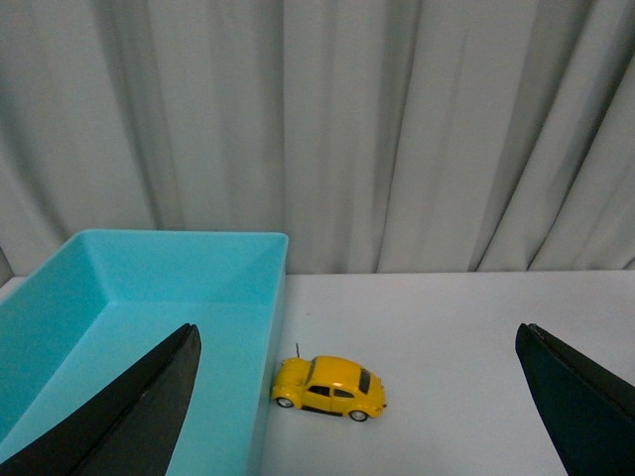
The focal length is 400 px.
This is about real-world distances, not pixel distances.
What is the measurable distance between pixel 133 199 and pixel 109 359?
0.181 m

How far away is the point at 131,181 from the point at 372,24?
30.8 cm

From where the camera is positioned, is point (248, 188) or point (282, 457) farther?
point (248, 188)

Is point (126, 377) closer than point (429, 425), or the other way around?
point (126, 377)

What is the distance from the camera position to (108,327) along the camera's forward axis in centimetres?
45.8

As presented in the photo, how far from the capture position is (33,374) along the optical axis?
0.375 metres

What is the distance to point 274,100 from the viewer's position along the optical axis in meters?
0.422

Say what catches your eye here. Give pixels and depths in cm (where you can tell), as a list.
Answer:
- yellow beetle toy (329, 388): 35.1 cm
- open turquoise bin (150, 273)

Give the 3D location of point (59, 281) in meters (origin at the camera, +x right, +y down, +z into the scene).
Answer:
(-0.270, 0.039, 0.411)

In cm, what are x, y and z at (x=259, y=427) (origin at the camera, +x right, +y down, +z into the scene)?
(-4.4, 13.9, 29.7)

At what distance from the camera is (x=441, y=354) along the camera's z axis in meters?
0.438

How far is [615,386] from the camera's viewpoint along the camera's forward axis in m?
0.076

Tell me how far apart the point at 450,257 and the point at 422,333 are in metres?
0.135

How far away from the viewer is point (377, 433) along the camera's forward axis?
0.355 meters

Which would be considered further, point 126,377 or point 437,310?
point 437,310

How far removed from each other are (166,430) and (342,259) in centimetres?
46.9

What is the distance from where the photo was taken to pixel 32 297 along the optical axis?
0.376 meters

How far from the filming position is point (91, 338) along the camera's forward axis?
443 mm
